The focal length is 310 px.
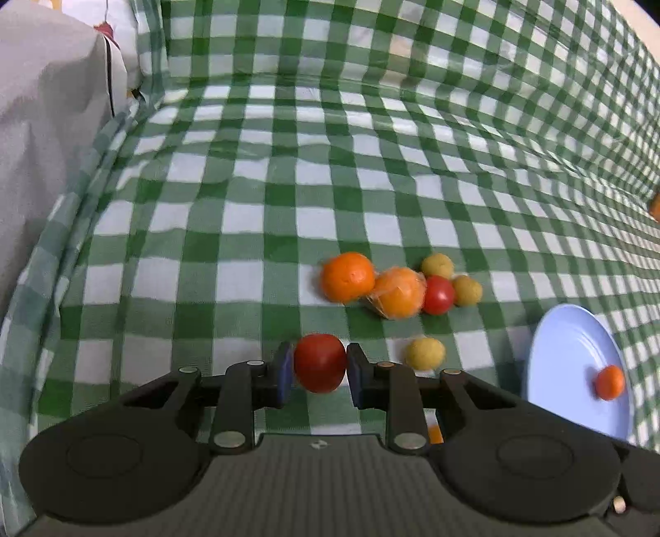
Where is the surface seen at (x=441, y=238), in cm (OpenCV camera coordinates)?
(11.4, -3.5, 27.6)

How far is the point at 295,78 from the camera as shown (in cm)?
36.3

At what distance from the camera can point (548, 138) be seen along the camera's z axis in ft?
1.482

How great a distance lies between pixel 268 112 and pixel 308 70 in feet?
0.340

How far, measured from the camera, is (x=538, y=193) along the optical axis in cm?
35.9

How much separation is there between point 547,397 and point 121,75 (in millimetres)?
540

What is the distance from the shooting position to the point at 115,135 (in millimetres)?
252

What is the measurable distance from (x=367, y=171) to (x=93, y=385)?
30.4 cm

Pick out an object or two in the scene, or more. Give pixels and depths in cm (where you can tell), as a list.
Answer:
- red tomato (320, 362): 14.2 cm
- small orange fruit (609, 382)
- green checked cloth (330, 145): 31.0 cm
- light blue plate (569, 364): 22.4 cm

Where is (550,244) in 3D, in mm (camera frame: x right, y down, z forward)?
(288, -39, 308)

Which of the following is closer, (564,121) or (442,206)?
(442,206)

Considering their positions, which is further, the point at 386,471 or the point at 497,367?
the point at 497,367

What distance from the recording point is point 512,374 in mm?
215

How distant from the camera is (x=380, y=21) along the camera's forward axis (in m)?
0.307

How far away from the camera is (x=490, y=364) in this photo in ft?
0.715

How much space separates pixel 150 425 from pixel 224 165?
0.251 meters

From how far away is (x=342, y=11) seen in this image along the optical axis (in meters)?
0.293

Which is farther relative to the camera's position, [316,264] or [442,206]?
[442,206]
